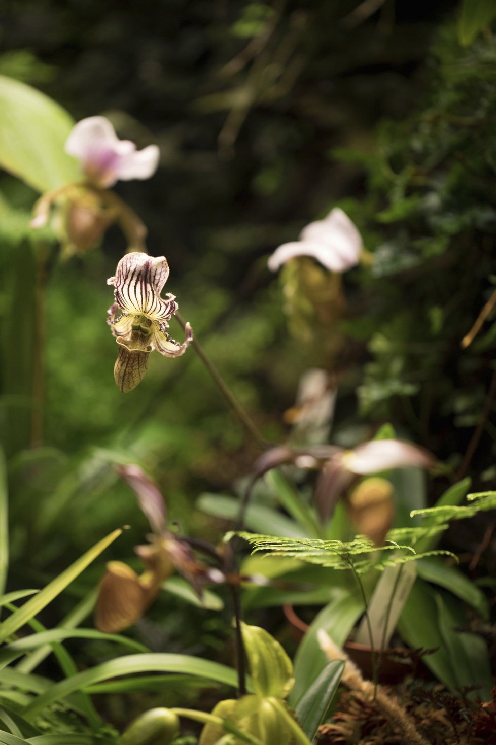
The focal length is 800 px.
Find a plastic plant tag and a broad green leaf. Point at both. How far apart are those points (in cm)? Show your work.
Plastic plant tag: at (386, 603), depth ≈ 55.8 cm
Broad green leaf: at (130, 669), depth ≈ 52.7 cm
Gap across the image ≈ 17.8 cm
Depth gap = 55.8 - 52.7 = 3.1 cm
Distance = √(gap across the image² + depth gap²) = √(17.8² + 3.1²) = 18.1 cm
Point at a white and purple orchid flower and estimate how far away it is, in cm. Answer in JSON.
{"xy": [141, 316], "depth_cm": 46.6}
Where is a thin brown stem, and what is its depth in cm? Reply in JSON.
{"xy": [39, 348], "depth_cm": 78.1}
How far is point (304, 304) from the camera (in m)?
0.76
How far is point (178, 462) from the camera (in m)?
1.00
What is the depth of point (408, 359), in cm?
72.1
